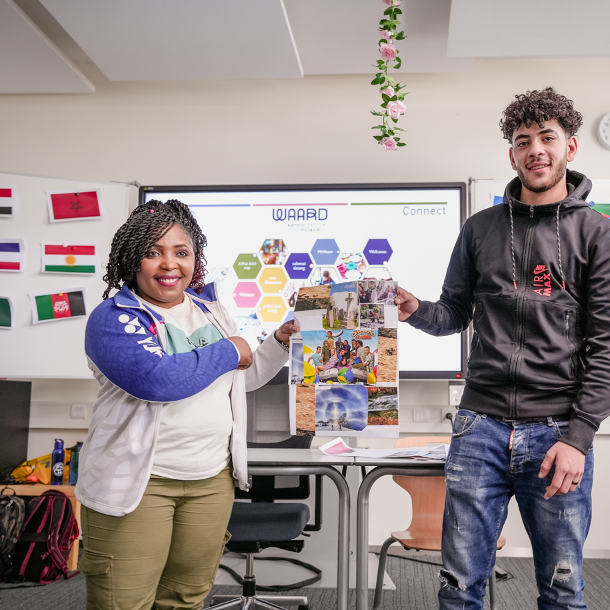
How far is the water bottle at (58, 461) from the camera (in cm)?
332.8
